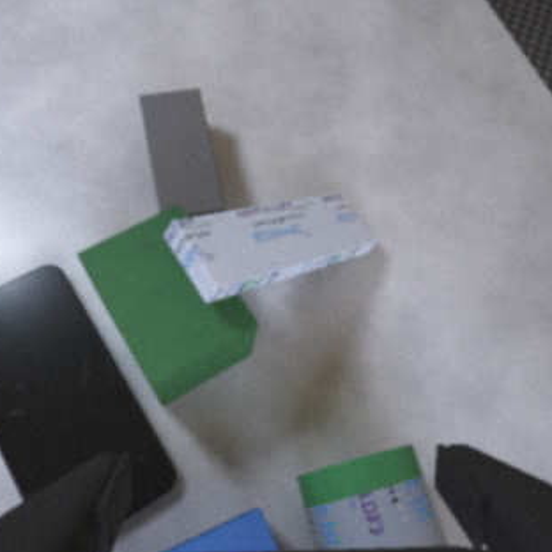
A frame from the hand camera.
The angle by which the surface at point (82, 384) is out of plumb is 90 deg.
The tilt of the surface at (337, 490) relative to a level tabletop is 38 deg.
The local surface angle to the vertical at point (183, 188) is 90 deg.
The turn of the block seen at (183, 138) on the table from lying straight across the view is 77 deg.
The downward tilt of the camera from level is 65 deg.
